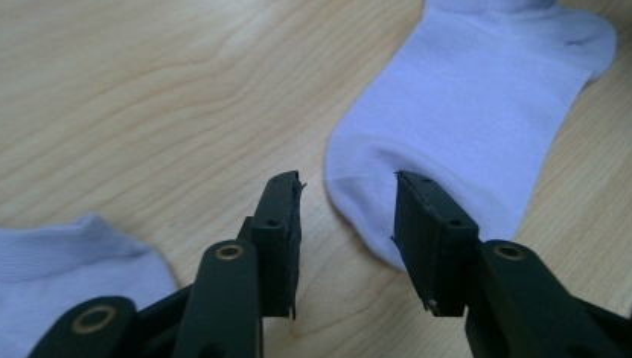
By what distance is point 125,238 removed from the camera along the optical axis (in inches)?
4.36

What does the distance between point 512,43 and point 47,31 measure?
0.753 ft

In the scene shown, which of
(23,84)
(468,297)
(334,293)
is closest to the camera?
(468,297)

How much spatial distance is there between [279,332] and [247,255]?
53mm

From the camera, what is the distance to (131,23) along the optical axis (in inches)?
6.35

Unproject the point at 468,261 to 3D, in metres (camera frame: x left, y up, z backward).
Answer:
(-0.033, -0.018, -0.072)

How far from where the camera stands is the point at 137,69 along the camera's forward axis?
5.91 inches

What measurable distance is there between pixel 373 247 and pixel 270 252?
0.182 ft

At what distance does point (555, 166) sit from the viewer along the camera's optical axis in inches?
5.61

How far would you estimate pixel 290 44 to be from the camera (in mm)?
162

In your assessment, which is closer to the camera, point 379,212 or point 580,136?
point 379,212

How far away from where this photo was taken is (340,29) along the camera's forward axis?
0.554 ft

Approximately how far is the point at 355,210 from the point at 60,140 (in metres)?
0.123

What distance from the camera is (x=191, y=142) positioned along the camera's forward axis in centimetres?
13.6

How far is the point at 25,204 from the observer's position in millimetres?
120

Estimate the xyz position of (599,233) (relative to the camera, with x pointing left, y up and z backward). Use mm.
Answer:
(-112, -22, -131)

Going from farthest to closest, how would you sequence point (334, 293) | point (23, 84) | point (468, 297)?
1. point (23, 84)
2. point (334, 293)
3. point (468, 297)

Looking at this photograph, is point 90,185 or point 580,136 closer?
point 90,185

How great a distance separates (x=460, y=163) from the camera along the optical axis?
13.6 centimetres

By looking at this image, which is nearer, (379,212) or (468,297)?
(468,297)

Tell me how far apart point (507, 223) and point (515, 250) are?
6.5 centimetres

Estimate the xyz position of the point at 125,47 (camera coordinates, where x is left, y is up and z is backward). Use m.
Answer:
(0.091, 0.062, -0.155)

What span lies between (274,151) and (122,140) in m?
0.063
